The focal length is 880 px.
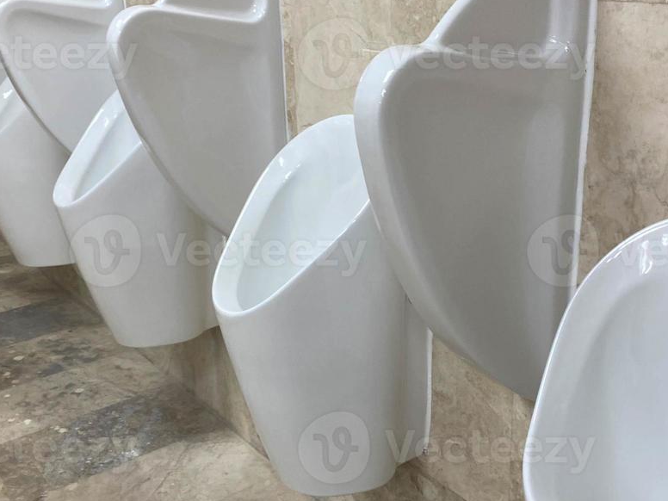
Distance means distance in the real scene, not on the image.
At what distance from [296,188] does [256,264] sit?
0.54ft

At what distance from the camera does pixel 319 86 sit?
175 cm

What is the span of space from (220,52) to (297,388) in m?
0.72

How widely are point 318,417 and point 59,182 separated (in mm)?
930

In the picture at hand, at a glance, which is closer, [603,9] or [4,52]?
[603,9]

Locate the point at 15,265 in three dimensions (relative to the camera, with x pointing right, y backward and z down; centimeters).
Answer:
(-134, -370, 6)

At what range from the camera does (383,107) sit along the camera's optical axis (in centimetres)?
107

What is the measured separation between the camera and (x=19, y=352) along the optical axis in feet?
9.54

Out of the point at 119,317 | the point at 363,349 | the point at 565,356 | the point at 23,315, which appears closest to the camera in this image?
the point at 565,356

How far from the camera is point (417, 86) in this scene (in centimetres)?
110

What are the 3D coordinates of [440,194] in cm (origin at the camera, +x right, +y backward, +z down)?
(14, -118, -7)

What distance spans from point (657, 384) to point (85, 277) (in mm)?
1378

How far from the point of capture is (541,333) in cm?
137

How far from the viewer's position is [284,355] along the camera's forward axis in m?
1.45

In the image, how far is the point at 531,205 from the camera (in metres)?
1.29

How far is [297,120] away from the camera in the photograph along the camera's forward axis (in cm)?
186

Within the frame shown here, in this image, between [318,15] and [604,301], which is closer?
[604,301]

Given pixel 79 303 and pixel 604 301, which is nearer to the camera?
pixel 604 301

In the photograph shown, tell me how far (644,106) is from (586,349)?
0.33 m

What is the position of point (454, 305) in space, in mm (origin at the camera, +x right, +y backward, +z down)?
(168, -1240, 77)

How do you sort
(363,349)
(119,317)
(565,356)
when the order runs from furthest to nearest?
(119,317) > (363,349) > (565,356)

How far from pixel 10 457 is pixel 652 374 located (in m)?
1.79

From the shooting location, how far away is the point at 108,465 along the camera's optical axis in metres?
2.28
